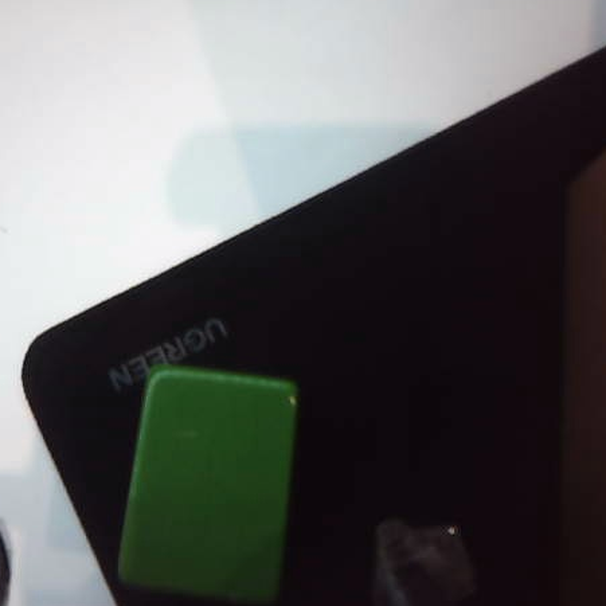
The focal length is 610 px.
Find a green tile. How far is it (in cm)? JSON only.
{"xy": [204, 524], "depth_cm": 12.4}
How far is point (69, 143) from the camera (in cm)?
19.2
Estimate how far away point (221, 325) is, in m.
0.177
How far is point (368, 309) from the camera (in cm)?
17.6
